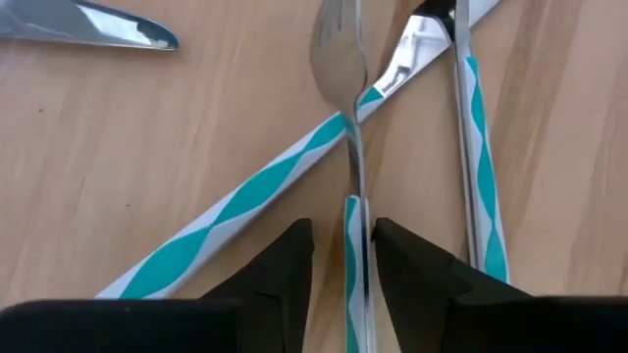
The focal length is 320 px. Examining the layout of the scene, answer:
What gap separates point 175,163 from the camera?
0.086 m

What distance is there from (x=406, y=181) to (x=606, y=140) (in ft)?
0.241

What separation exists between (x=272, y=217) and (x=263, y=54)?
0.047 metres

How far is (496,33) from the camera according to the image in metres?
0.100

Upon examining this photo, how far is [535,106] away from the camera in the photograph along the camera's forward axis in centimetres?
10.2

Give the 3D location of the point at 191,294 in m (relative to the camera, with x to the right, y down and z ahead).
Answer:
(-0.035, 0.032, 0.088)

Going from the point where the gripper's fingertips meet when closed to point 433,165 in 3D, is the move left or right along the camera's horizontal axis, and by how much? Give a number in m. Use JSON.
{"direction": "right", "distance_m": 0.026}

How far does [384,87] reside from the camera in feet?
0.309

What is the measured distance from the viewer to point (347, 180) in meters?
0.092

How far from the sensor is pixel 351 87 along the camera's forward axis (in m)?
0.094

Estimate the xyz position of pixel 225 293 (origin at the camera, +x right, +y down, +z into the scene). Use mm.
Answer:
(-17, 21, 58)

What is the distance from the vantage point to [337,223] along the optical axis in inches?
3.64

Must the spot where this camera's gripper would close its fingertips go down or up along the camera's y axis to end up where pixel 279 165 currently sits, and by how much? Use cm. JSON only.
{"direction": "up", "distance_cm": 2.3}

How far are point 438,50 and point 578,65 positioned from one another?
5.0 centimetres

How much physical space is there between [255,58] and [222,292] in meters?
0.064

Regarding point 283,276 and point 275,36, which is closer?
point 283,276

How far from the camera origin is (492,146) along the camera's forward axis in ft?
0.329

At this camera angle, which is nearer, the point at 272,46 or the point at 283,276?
the point at 283,276

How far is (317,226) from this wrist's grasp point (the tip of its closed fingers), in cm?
2.0

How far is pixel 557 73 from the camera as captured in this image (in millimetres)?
103

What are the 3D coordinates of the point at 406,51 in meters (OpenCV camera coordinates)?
(0.027, -0.038, 0.095)

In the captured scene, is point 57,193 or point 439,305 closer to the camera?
point 439,305

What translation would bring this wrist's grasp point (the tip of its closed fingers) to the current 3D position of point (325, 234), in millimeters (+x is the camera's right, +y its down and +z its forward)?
(-8, -3, -17)

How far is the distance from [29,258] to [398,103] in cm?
11.1

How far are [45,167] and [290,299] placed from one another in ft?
0.248
